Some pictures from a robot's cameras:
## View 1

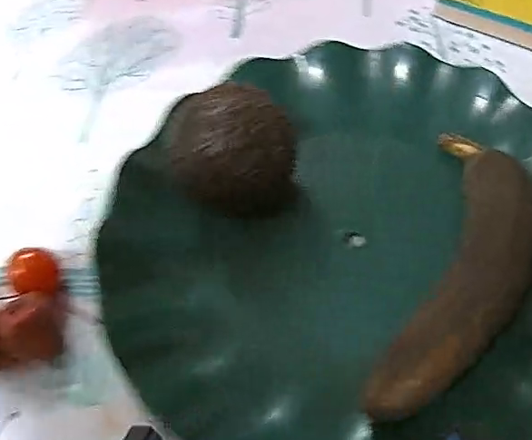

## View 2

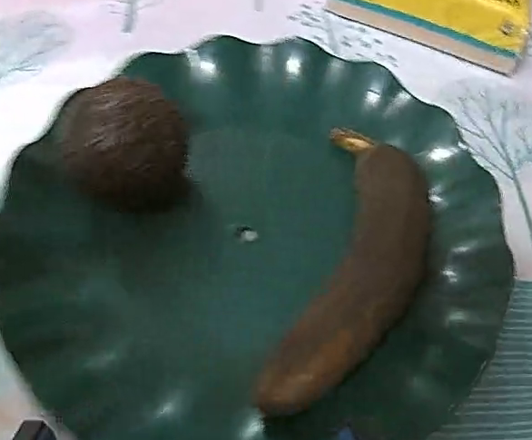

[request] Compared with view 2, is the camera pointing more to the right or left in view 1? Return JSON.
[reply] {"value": "left"}
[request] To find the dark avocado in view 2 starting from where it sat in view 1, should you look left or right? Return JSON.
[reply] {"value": "left"}
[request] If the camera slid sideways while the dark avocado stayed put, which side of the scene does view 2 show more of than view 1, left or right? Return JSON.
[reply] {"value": "right"}
